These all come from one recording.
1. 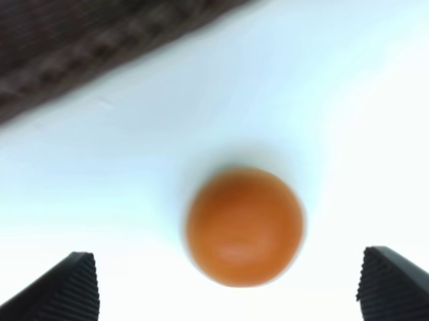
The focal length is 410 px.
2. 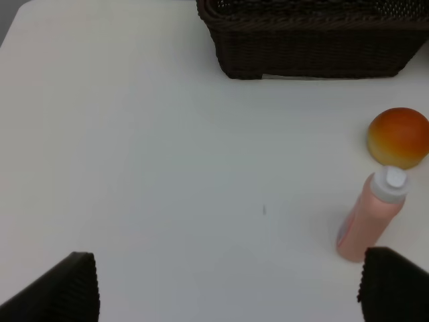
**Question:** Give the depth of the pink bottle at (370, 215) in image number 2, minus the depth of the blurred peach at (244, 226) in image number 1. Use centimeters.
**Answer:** 9.6 centimetres

